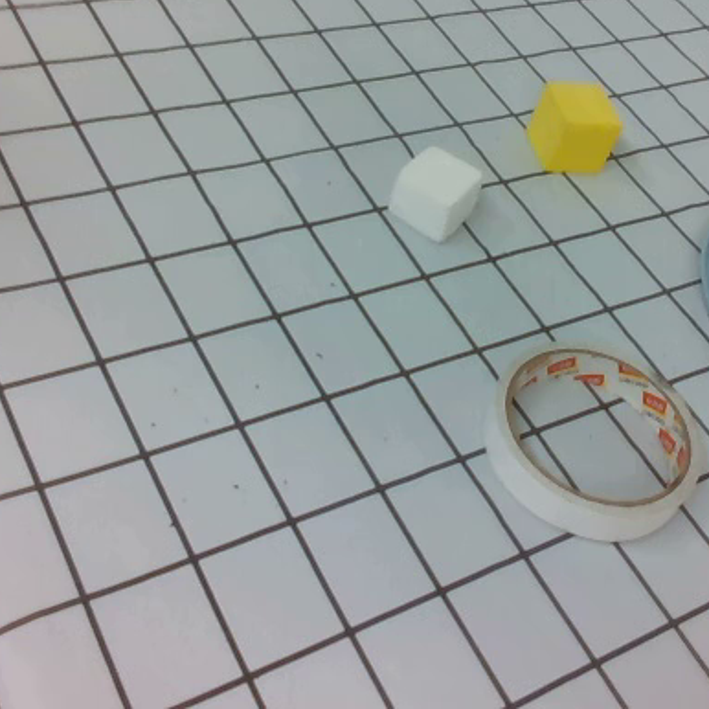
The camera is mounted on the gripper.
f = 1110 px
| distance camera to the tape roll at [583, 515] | 431 mm |
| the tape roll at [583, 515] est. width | 86 mm |
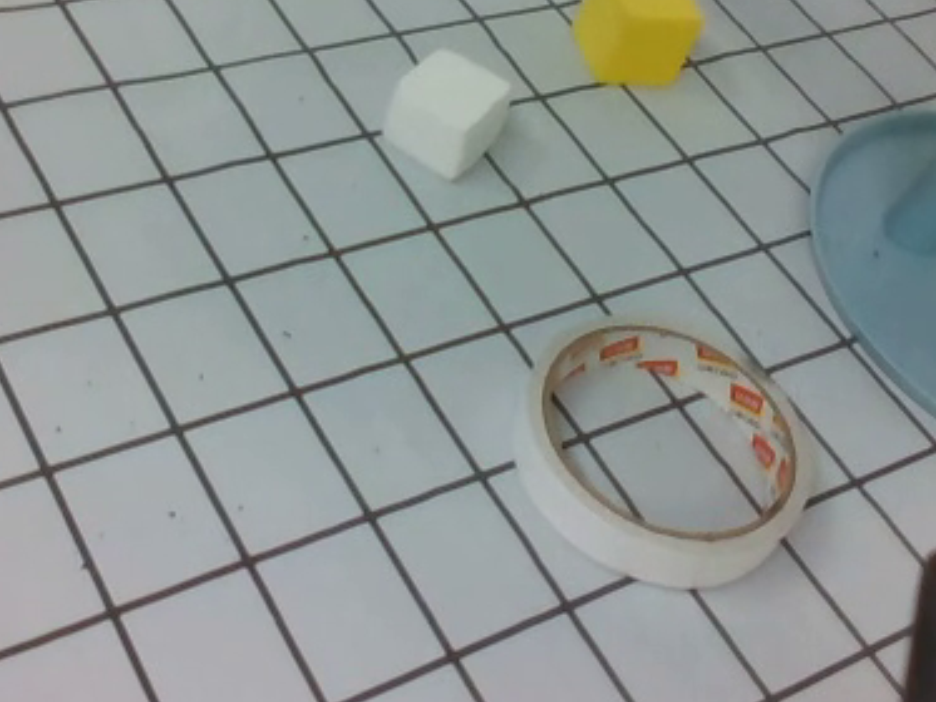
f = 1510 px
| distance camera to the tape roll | 430 mm |
